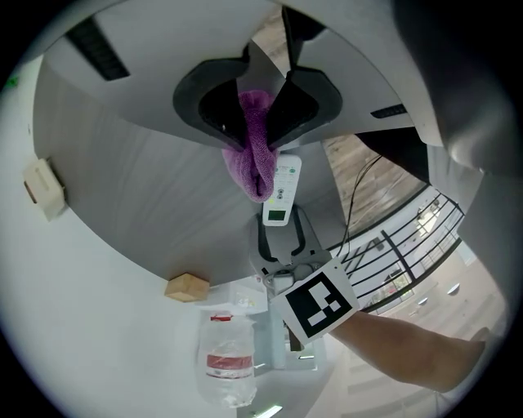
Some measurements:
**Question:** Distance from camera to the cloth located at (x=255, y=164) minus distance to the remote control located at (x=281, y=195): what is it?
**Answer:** -92 mm.

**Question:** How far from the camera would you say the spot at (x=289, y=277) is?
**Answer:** 130 mm.

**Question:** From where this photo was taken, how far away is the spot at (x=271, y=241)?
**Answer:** 303 mm.

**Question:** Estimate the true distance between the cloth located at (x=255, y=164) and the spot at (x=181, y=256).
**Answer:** 389 mm.

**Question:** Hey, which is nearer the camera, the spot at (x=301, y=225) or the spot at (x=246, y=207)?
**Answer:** The spot at (x=301, y=225).

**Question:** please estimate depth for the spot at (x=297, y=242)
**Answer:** 314 mm.

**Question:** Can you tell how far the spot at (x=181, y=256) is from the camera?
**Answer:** 347 mm.

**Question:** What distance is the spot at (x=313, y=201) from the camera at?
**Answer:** 228 mm.

